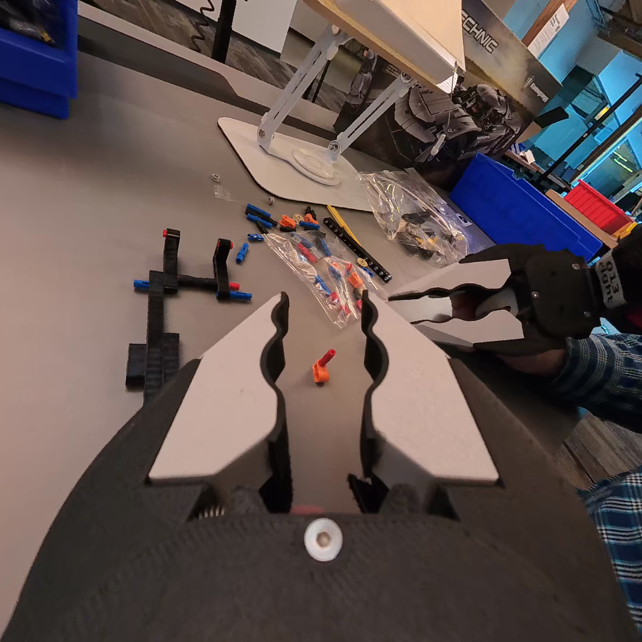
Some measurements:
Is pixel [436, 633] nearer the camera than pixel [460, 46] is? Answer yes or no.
Yes.

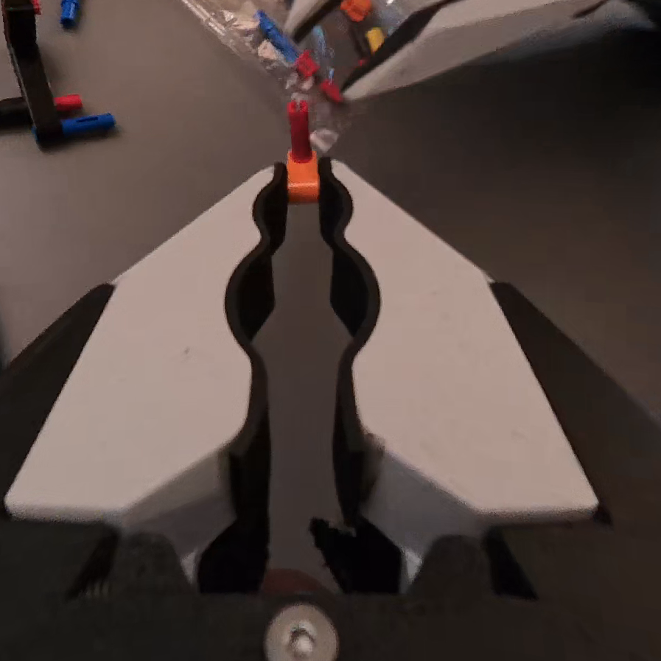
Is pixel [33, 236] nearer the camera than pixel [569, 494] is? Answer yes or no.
No.

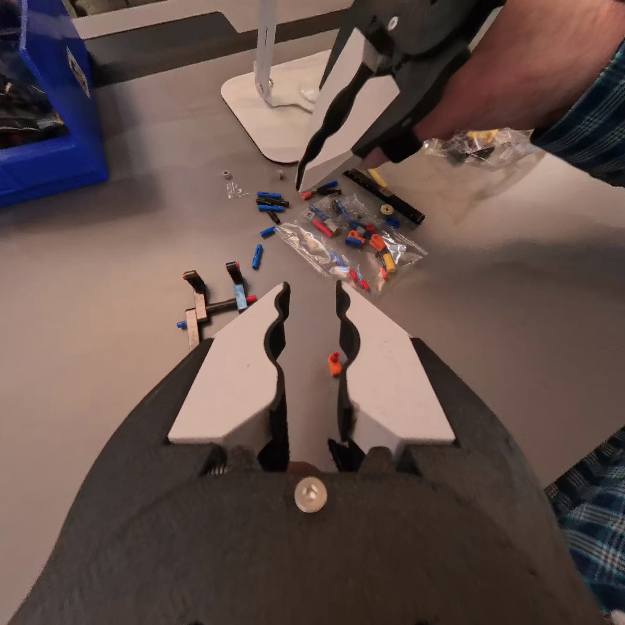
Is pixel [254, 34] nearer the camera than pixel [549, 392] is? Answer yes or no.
No.

